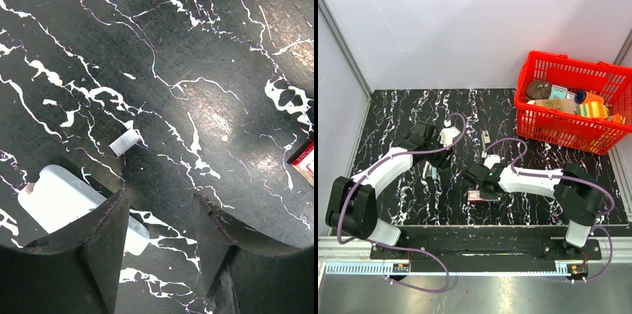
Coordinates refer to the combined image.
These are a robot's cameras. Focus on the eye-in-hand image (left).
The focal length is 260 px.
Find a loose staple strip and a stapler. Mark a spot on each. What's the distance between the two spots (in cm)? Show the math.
Loose staple strip: at (125, 142), depth ≈ 22.1 cm
Stapler: at (60, 196), depth ≈ 19.9 cm
Gap in the image plane ≈ 6.4 cm
Depth gap = 22.1 - 19.9 = 2.2 cm
Total distance = √(gap in the image plane² + depth gap²) = √(6.4² + 2.2²) = 6.8 cm
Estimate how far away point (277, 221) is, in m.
0.24
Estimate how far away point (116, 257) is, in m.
0.11
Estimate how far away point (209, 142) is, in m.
0.23
